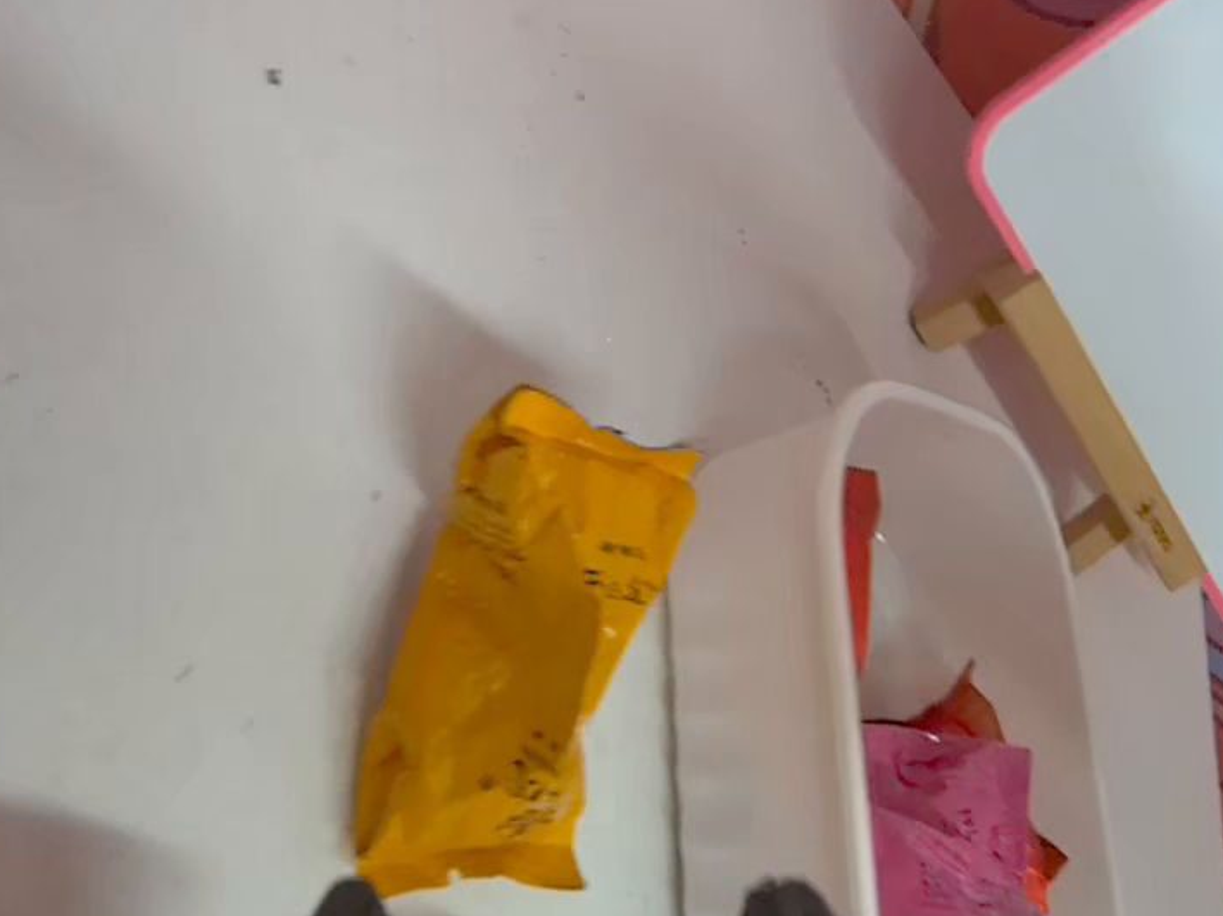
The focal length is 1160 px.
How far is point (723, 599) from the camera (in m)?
0.317
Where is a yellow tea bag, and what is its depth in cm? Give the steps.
Pixel: (575, 508)
Opposite edges: (408, 626), (606, 686)
Span in the image = √((606 - 408)² + (686 - 626)²) = 207 px
True span ≈ 4.5 cm
Distance from the camera = focal length · true span / span in the image = 1160 · 4.5 / 207 = 25.2 cm
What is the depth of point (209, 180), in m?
0.255
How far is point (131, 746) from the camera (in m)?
0.214
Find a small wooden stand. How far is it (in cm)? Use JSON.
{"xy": [1011, 299], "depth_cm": 47.0}
